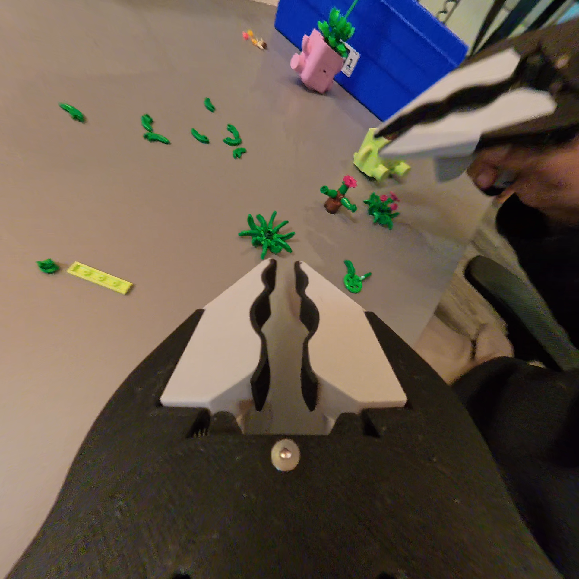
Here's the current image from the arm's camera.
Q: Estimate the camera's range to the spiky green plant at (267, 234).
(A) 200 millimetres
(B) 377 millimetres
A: A
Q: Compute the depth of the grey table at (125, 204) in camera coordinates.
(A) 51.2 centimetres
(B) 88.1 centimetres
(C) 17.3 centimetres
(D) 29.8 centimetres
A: C
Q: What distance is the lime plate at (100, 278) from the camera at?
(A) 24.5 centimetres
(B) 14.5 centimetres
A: B
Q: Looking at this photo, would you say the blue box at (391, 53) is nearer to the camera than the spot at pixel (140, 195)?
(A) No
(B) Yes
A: A
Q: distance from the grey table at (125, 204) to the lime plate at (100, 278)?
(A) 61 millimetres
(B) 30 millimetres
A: A
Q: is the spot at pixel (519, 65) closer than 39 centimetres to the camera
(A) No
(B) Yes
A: B
